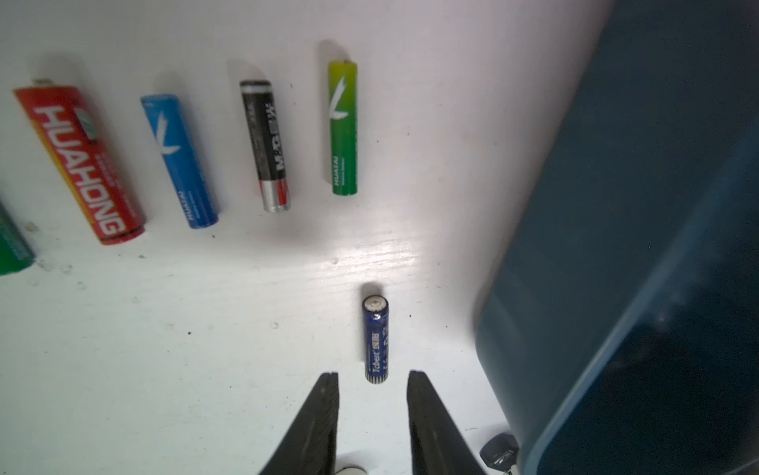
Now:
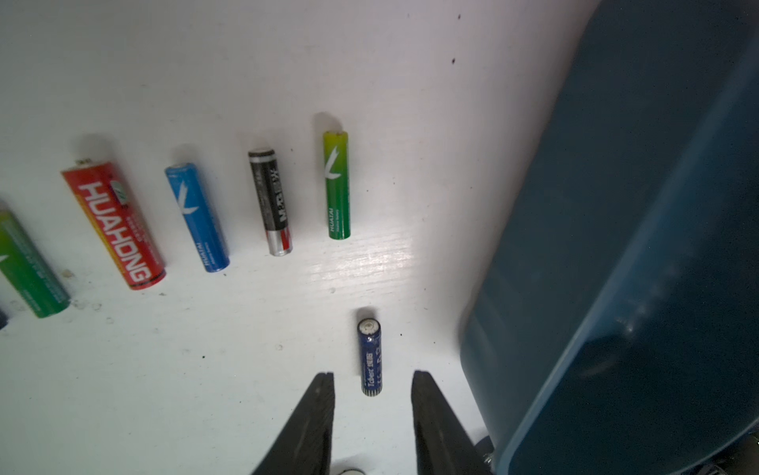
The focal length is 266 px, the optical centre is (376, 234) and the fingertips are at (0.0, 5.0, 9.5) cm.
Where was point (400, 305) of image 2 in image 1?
[410, 281]
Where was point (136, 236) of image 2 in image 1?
[107, 180]
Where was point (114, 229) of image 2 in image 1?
[79, 167]
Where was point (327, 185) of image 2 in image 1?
[332, 128]
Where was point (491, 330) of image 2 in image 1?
[514, 311]
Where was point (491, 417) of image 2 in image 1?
[514, 413]
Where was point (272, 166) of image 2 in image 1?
[267, 100]
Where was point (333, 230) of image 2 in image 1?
[337, 184]
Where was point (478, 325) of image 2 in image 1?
[499, 304]
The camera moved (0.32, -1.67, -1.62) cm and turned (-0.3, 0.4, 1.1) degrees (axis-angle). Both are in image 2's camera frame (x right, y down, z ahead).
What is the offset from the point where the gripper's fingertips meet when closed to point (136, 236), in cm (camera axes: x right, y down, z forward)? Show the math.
Same point in image 1: (107, 180)
Lens distortion: small
With the camera's turn undone = (107, 180) rotated by (0.3, -0.4, -1.1) degrees = (102, 183)
Disparity in y = 183 − 236 = -53 px
Pixels from centre = 183 − 234 = -51 px
Depth = (focal length × move down − pixels from centre × move ahead) ÷ disparity = (266 × (-1.67) − (-51) × (-1.62)) ÷ (-53) = (-444.22 − 82.62) ÷ (-53) = -526.84 ÷ (-53) = 9.9 cm
Right of the camera = (x − centre x) × depth ÷ focal length = (136 − 376) × 9.9 ÷ 266 = -8.9 cm
Down from the camera = (y − centre y) × depth ÷ focal length = (236 − 234) × 9.9 ÷ 266 = 0.1 cm
From the fingertips = (right, down, depth) − fingertips = (-8.9, 0.1, 9.9) − (0.0, 5.0, 9.5) = (-8.9, -4.9, 0.4) cm
Would closing now pinch that exact spot? no
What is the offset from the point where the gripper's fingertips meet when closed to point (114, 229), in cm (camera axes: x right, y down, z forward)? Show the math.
Same point in image 1: (79, 167)
Lens distortion: small
With the camera's turn undone = (79, 167) rotated by (0.3, -0.4, -1.1) degrees = (73, 171)
Disparity in y = 171 − 229 = -58 px
Pixels from centre = 171 − 234 = -63 px
Depth = (focal length × move down − pixels from centre × move ahead) ÷ disparity = (266 × (-1.67) − (-63) × (-1.62)) ÷ (-58) = (-444.22 − 102.06) ÷ (-58) = -546.28 ÷ (-58) = 9.4 cm
Right of the camera = (x − centre x) × depth ÷ focal length = (114 − 376) × 9.4 ÷ 266 = -9.3 cm
Down from the camera = (y − centre y) × depth ÷ focal length = (229 − 234) × 9.4 ÷ 266 = -0.2 cm
From the fingertips = (right, down, depth) − fingertips = (-9.3, -0.2, 9.4) − (0.0, 5.0, 9.5) = (-9.3, -5.2, -0.1) cm
Would closing now pinch that exact spot? no
